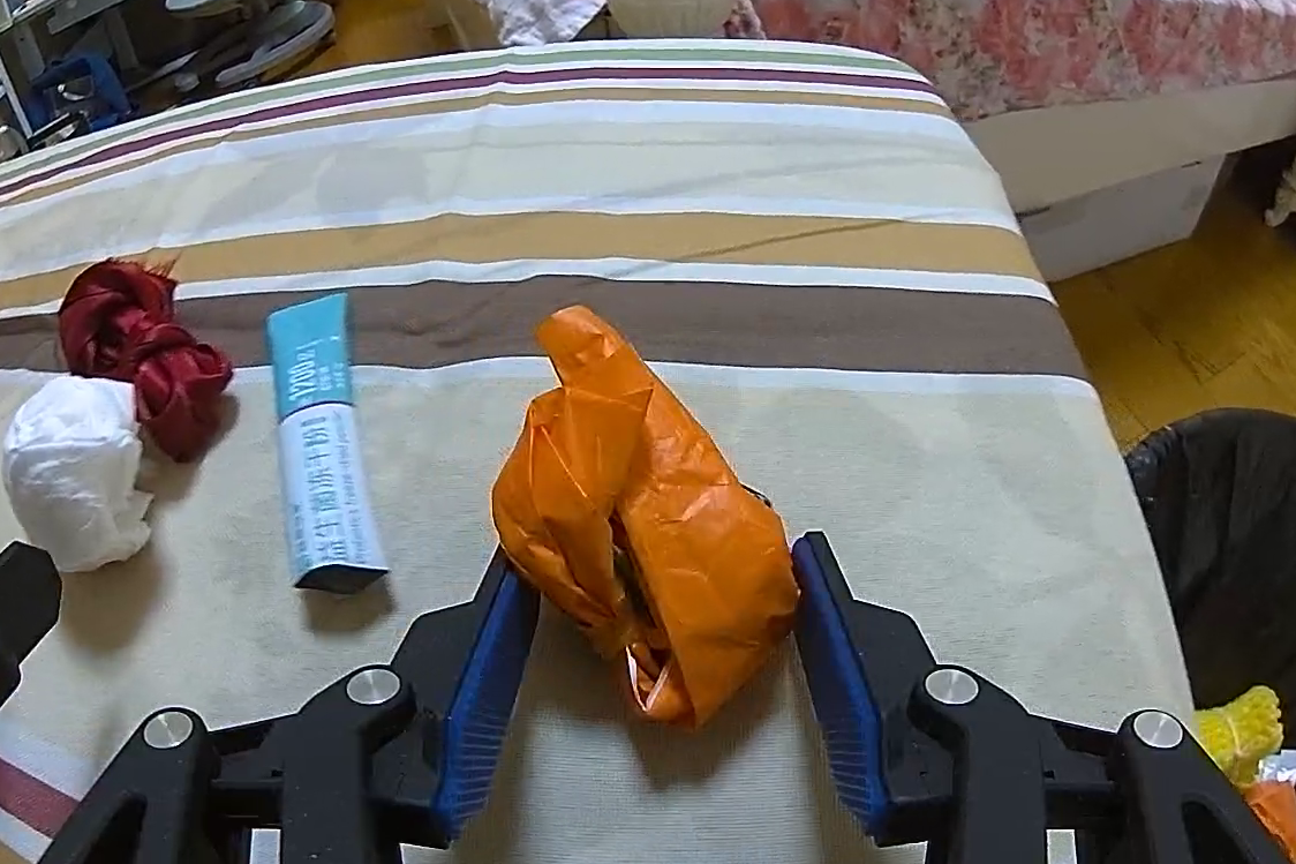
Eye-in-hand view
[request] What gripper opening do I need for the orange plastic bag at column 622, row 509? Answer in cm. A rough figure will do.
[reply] The real-world width of the orange plastic bag at column 622, row 509 is close to 3 cm.
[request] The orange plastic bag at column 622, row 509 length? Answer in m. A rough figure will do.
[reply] The longest side of the orange plastic bag at column 622, row 509 is approximately 0.05 m.
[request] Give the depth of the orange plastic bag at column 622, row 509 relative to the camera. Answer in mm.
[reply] The camera sees the orange plastic bag at column 622, row 509 at a depth of 103 mm.
